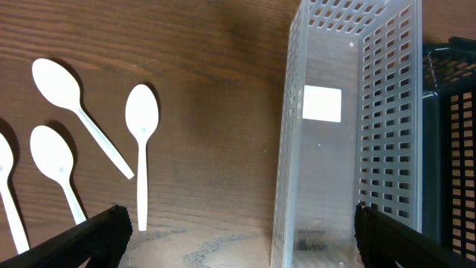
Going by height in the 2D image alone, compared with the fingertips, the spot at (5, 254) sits lower.
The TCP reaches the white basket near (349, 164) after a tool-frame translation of 5.7 inches right, 4.1 inches down and 7.7 inches forward.
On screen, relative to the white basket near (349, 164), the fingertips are lower.
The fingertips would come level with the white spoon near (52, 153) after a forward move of 6.4 inches.
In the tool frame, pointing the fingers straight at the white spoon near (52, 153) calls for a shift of 8.3 inches left and 2.7 inches down.
